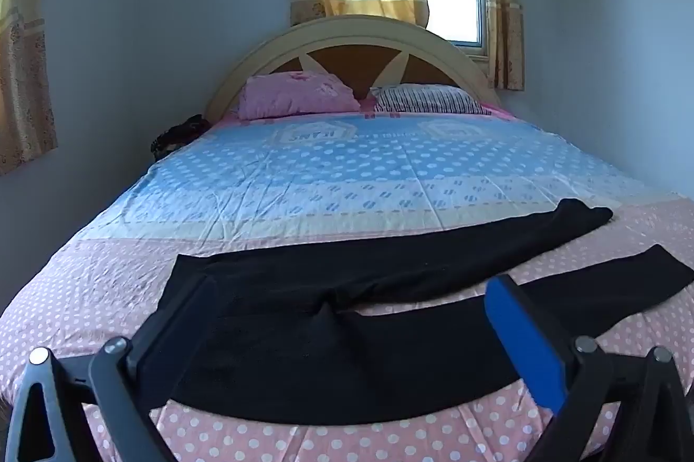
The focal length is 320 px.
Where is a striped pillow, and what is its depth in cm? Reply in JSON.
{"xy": [403, 97], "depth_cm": 165.9}
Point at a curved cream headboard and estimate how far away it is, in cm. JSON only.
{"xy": [371, 50], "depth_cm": 183.6}
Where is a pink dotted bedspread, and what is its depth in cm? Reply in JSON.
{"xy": [97, 289], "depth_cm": 37.7}
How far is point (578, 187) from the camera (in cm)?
69.6
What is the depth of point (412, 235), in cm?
53.8
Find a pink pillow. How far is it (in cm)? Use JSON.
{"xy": [290, 93], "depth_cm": 150.6}
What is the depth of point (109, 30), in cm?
135.5
